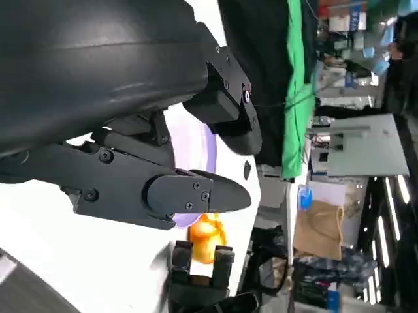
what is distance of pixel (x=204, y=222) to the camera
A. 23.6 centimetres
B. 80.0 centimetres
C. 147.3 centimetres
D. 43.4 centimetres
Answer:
D
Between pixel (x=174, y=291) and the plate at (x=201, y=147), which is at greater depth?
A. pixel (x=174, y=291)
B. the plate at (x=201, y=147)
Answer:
B
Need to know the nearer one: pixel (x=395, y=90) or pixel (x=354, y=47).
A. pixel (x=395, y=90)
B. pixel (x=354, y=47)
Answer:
B
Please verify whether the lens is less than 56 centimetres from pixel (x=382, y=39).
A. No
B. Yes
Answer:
A
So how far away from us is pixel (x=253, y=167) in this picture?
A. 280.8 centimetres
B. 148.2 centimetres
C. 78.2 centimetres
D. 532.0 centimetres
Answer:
C
